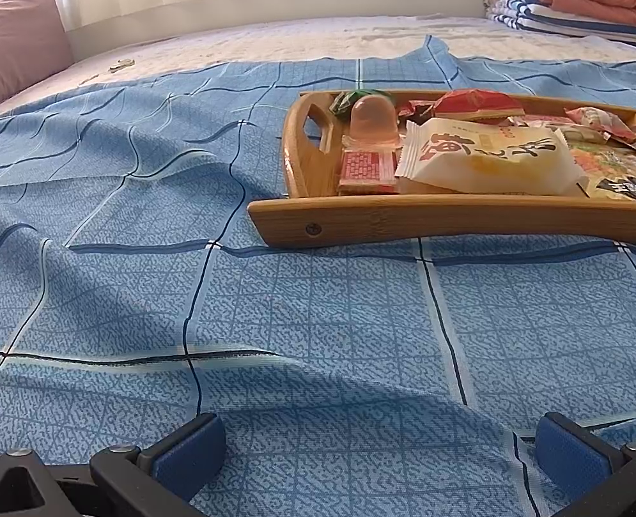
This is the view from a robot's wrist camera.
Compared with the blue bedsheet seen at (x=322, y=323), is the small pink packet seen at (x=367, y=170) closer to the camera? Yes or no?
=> No
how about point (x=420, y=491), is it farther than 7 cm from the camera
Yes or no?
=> Yes
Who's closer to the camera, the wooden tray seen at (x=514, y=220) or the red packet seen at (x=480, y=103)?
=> the wooden tray
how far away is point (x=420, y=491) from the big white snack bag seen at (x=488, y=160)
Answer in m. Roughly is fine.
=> ~0.19 m
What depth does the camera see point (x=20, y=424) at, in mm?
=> I'd estimate 151 mm.
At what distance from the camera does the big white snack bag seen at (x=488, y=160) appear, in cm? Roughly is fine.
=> It's about 25 cm away.
